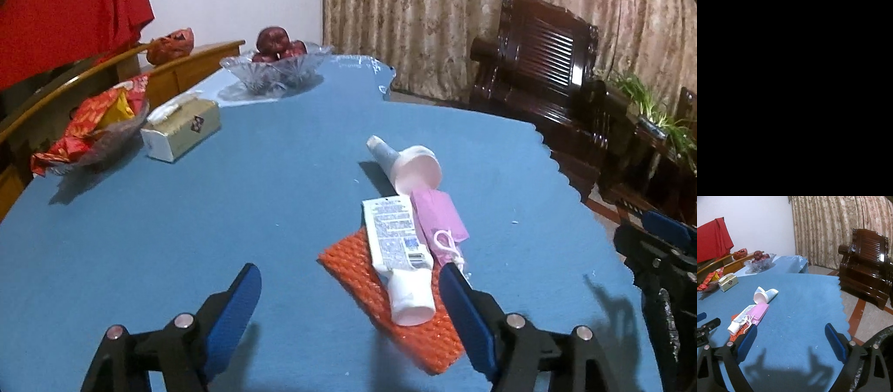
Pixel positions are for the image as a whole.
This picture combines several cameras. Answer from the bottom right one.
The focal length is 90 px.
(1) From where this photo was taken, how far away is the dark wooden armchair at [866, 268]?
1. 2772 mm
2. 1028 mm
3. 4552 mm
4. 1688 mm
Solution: 2.
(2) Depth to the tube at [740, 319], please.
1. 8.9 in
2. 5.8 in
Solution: 1.
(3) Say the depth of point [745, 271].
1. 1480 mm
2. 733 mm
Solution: 2.
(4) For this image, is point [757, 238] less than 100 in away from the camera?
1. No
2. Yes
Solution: 2.
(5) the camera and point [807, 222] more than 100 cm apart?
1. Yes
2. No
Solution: 1.
